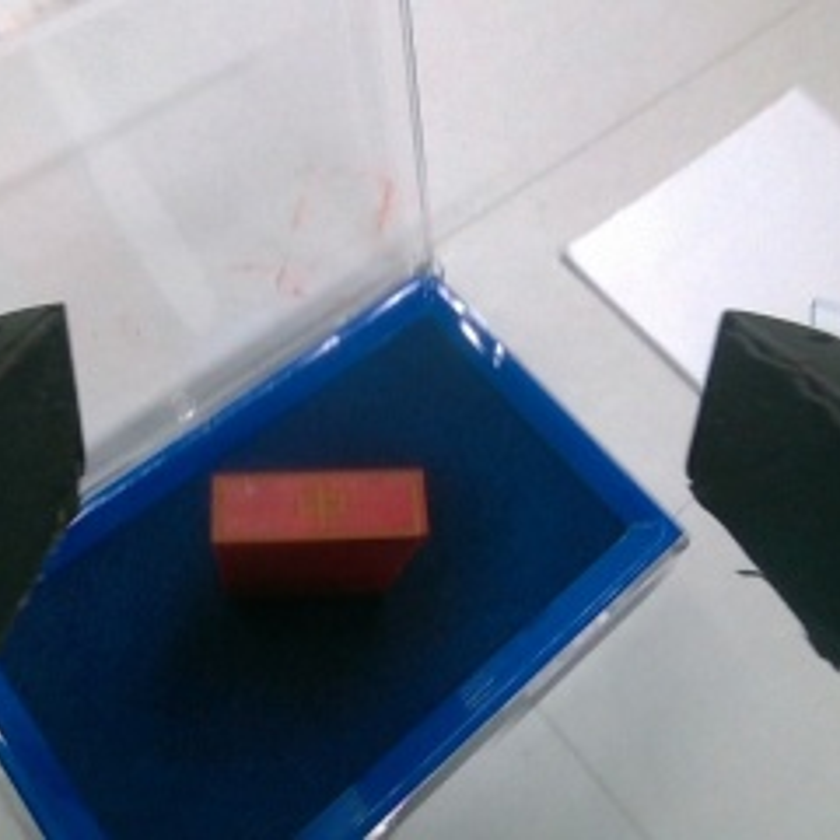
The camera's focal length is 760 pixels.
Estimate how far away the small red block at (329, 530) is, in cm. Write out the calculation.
True size ≈ 3.2 cm
Edge pixels: (211, 533), (428, 529)
Size in pixels = √((428 − 211)² + (533 − 529)²) = 217 px
Distance = focal length × true size / size in pixels = 760 × 3.2 / 217 = 11.2 cm
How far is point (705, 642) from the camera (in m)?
0.166
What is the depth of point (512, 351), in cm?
19.3
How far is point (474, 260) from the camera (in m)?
0.203
